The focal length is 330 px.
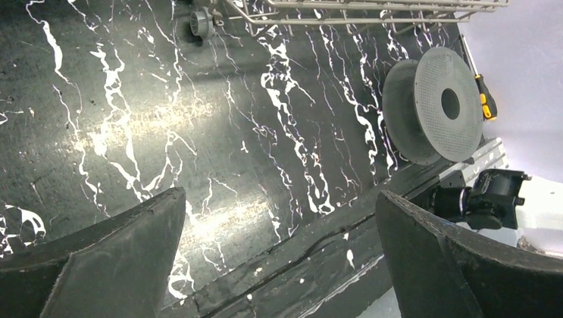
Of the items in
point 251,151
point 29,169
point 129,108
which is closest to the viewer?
point 29,169

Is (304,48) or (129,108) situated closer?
(129,108)

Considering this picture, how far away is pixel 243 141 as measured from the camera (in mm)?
414

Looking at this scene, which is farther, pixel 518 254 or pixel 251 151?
pixel 251 151

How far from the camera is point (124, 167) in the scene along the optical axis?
340mm

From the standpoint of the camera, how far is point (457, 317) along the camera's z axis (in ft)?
0.261

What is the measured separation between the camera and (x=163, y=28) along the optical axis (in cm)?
37.4

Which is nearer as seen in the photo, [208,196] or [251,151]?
[208,196]

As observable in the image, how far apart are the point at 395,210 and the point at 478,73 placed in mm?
752

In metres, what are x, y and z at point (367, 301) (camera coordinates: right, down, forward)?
(0.129, 0.216, 0.493)

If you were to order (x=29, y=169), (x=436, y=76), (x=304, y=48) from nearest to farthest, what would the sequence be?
(x=29, y=169) < (x=304, y=48) < (x=436, y=76)

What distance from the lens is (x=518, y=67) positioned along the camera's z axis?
66.4 cm

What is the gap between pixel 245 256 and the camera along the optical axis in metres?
0.401

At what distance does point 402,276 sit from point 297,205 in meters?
0.333

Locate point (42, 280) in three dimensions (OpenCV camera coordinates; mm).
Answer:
(-45, 23, 62)

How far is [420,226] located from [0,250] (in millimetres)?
343

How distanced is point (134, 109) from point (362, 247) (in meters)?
0.372

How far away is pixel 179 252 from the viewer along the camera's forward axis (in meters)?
0.360

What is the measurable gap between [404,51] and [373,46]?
0.264 feet

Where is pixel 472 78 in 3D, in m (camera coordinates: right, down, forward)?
(0.353, -0.149, 0.597)

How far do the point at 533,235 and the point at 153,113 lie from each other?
877mm

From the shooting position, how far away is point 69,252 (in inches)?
2.95

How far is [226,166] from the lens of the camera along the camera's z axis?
0.399 meters
